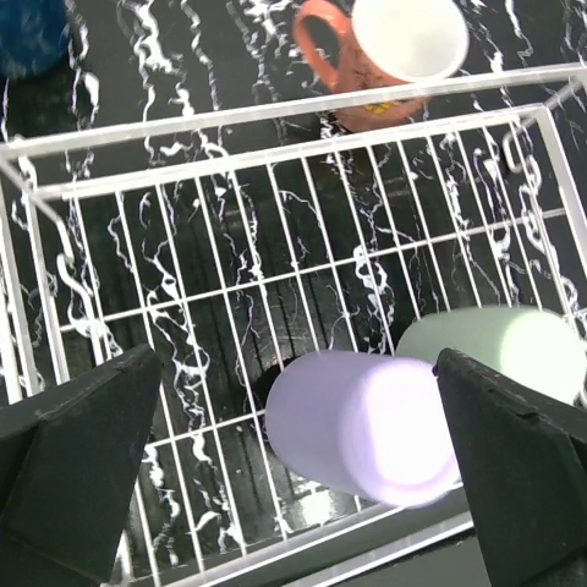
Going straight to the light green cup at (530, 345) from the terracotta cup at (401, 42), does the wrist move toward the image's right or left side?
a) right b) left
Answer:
a
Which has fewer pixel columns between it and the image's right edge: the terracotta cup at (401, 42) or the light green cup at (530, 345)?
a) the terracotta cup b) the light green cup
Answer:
b
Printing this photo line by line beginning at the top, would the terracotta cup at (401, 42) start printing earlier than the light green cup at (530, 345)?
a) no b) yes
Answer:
b
